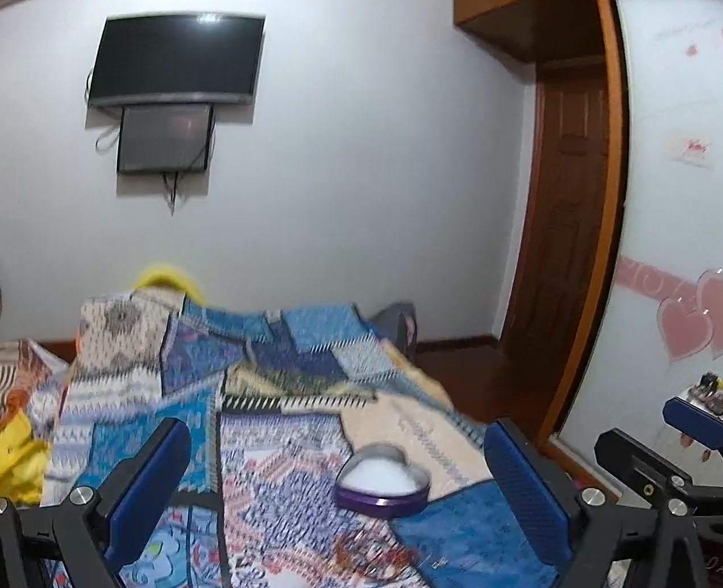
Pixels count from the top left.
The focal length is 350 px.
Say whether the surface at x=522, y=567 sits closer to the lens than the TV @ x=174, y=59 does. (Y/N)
Y
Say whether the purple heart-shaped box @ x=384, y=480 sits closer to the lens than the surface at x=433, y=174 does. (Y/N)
Y
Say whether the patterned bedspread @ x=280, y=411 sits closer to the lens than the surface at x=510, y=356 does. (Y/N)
Y
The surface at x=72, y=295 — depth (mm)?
1180 millimetres
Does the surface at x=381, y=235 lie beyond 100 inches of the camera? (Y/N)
N
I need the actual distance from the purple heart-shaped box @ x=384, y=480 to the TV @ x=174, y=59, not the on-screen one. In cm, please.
158.2 centimetres
